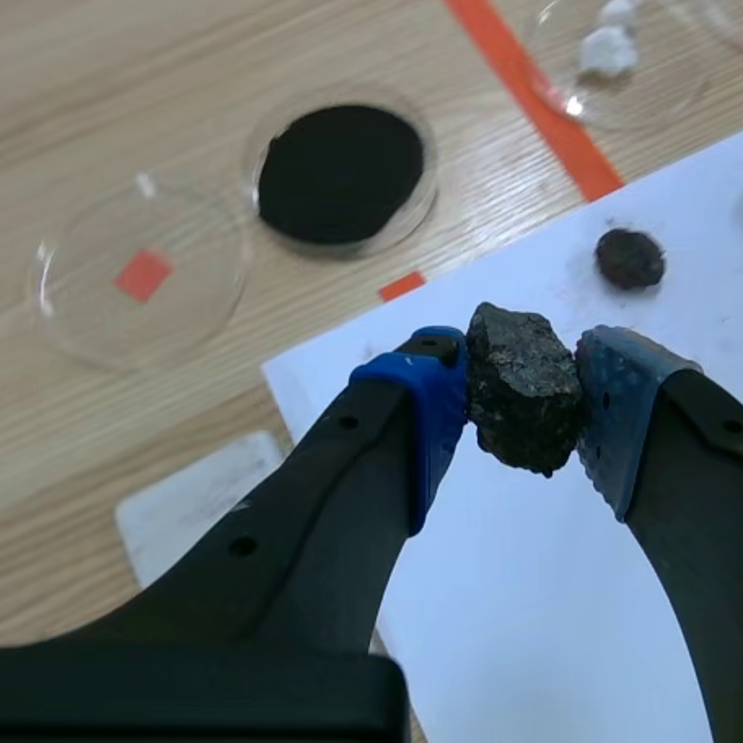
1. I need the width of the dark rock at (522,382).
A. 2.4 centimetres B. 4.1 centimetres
A
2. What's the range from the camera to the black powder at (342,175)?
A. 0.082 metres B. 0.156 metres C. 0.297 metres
C
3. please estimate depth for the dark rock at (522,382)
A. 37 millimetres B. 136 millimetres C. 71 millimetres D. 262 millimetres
B
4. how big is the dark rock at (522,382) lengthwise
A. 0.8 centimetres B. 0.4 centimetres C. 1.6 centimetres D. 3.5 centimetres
D
